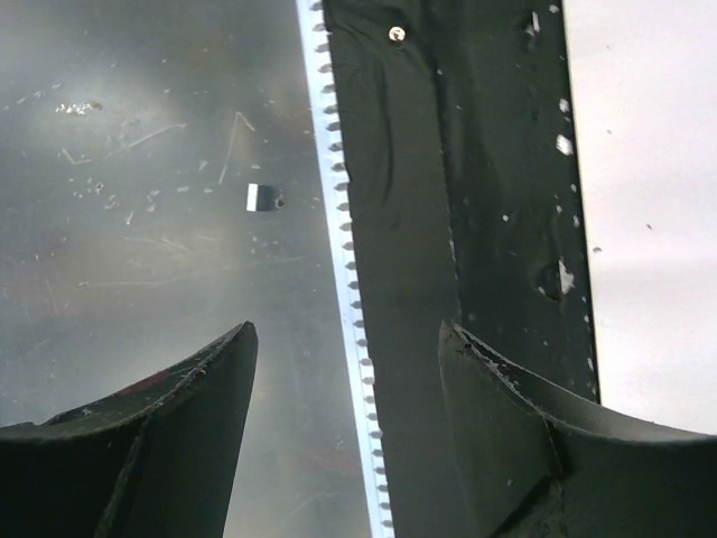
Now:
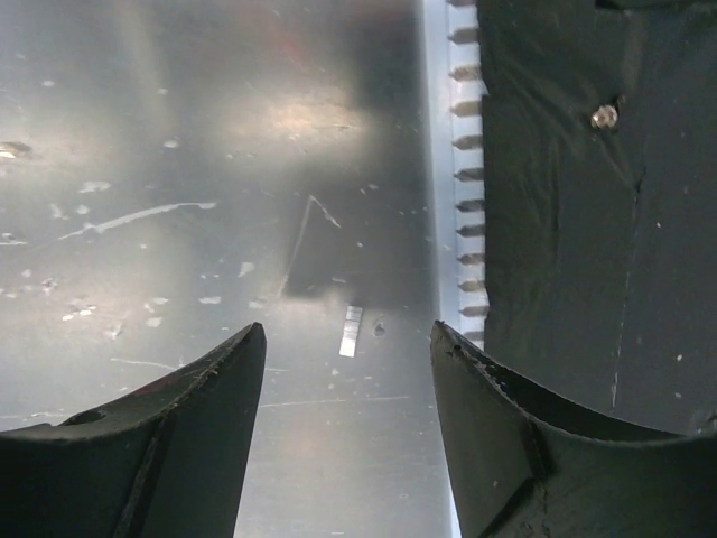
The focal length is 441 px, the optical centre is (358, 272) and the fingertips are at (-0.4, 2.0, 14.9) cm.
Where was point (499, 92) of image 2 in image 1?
[336, 32]
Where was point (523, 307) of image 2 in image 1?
[372, 180]
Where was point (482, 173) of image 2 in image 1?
[334, 86]
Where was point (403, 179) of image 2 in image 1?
[289, 95]
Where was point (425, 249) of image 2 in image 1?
[305, 140]
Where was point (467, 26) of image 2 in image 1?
out of view
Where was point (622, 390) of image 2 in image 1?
[458, 243]
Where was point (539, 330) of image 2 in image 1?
[386, 197]
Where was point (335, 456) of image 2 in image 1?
[257, 315]
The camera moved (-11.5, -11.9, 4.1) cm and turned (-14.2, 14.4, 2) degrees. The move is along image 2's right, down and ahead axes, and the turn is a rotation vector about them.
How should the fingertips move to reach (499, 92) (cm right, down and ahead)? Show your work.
Same point in image 1: (336, 32)
Lens distortion: small
Without the rotation = (336, 32) rotated by (14.2, -14.4, -2) degrees = (191, -153)
Parallax in x = 191 − 499 = -308 px
Pixels from centre = 191 − 358 = -167 px
Depth = (focal length × move right − pixels from centre × move ahead) / parallax = (441 × (-11.5) − (-167) × 4.1) / (-308) = (-5071.5 − (-684.7)) / (-308) = -4386.8 / (-308) = 14.2 cm
Right of the camera = (x − centre x) × depth / focal length = (499 − 358) × 14.2 / 441 = 4.5 cm
Down from the camera = (y − centre y) × depth / focal length = (92 − 272) × 14.2 / 441 = -5.8 cm
From the fingertips = (right, down, depth) − fingertips = (4.5, -5.8, 14.2) − (-0.4, 2.0, 14.9) = (4.9, -7.8, -0.7) cm
Between the fingers? no
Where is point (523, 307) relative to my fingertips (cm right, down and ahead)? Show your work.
Same point in image 1: (372, 180)
Lens distortion: small
Without the rotation = (372, 180) rotated by (14.2, -14.4, -2) degrees = (249, 54)
Parallax in x = 249 − 523 = -274 px
Pixels from centre = 249 − 358 = -109 px
Depth = (focal length × move right − pixels from centre × move ahead) / parallax = (441 × (-11.5) − (-109) × 4.1) / (-274) = (-5071.5 − (-446.9)) / (-274) = -4624.6 / (-274) = 16.9 cm
Right of the camera = (x − centre x) × depth / focal length = (523 − 358) × 16.9 / 441 = 6.3 cm
Down from the camera = (y − centre y) × depth / focal length = (307 − 272) × 16.9 / 441 = 1.3 cm
From the fingertips = (right, down, depth) − fingertips = (6.3, 1.3, 16.9) − (-0.4, 2.0, 14.9) = (6.7, -0.7, 2.0) cm
Between the fingers? no
